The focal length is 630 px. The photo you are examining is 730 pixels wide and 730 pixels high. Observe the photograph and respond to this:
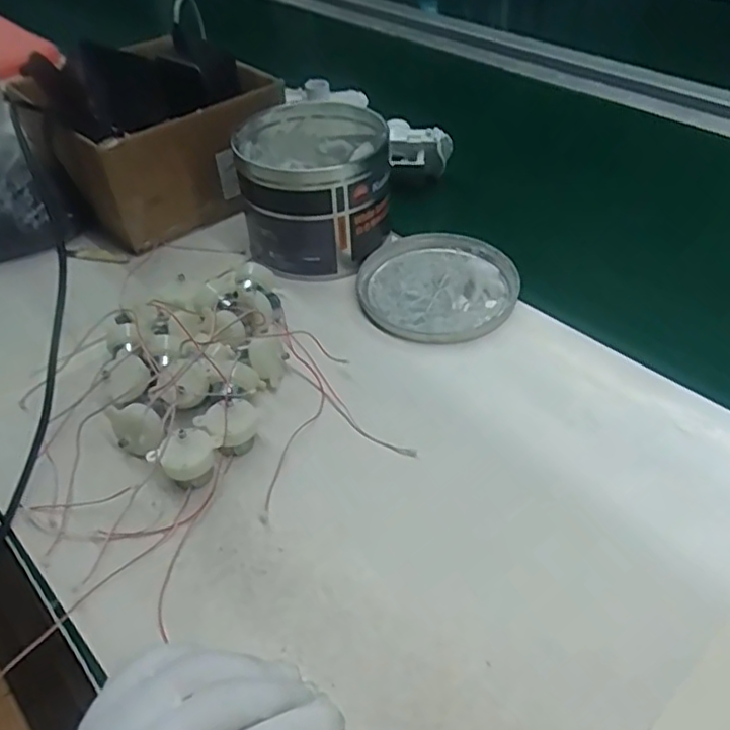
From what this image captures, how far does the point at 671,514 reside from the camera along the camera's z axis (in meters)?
0.368

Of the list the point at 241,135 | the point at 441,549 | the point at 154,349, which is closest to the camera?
the point at 441,549

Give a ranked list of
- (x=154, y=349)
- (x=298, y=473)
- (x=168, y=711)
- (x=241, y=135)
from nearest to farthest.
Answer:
(x=168, y=711), (x=298, y=473), (x=154, y=349), (x=241, y=135)

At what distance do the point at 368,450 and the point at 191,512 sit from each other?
115 mm

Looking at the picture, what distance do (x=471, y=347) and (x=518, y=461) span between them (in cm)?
10.7

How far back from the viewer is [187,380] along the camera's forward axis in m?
0.416

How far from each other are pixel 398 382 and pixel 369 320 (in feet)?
0.233

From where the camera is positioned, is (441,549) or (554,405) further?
(554,405)

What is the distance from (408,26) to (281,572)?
1.020 metres

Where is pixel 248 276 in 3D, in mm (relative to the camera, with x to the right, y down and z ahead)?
(-92, -70, 501)

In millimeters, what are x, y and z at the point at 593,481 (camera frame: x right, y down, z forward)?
(140, 71, 387)

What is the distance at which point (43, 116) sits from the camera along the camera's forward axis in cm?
52.1

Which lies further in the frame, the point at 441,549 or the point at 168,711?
the point at 441,549

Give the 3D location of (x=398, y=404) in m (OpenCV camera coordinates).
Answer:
(0.023, 0.027, 0.438)

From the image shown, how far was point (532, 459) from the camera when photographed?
0.401 metres

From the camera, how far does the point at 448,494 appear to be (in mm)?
384

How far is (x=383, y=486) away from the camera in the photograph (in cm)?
39.3

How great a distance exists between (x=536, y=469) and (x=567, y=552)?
5.7cm

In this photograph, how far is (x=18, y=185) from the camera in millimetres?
566

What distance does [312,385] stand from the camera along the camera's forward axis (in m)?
0.454

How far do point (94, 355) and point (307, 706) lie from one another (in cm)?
31.7

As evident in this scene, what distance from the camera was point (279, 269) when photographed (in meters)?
0.534

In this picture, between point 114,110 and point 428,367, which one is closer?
point 428,367
